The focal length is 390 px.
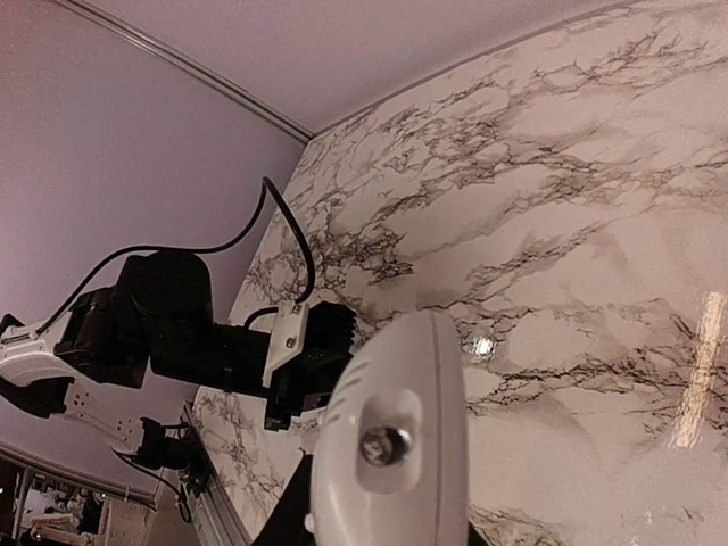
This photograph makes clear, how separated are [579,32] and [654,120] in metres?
0.173

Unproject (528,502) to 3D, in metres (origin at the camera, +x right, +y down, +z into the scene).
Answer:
(0.110, 0.147, 0.202)

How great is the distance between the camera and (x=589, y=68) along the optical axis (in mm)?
299

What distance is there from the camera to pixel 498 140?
372 mm

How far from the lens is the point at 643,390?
0.581 feet

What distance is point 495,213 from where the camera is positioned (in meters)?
0.337

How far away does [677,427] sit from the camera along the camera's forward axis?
15.1 centimetres

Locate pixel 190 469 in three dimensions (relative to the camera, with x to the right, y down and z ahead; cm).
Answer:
(-29.9, 36.1, 60.8)

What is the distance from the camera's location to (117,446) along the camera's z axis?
0.531m

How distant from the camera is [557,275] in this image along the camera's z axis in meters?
0.260

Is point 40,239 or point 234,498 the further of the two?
point 40,239

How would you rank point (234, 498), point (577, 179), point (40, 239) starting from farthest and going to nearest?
point (40, 239)
point (234, 498)
point (577, 179)

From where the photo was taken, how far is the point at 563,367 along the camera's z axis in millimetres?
227

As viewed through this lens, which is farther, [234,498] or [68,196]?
[68,196]

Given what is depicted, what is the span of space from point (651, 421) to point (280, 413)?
266mm

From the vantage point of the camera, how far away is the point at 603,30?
29.7 centimetres

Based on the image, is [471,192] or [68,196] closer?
[471,192]

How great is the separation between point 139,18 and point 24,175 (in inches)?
17.45

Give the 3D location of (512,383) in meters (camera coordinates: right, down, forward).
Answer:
(0.111, 0.080, 0.254)

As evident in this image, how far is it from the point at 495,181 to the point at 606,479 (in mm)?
274

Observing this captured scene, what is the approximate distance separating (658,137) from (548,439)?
0.764 ft

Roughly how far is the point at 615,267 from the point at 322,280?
15.52 inches

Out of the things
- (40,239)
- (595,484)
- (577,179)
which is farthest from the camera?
(40,239)
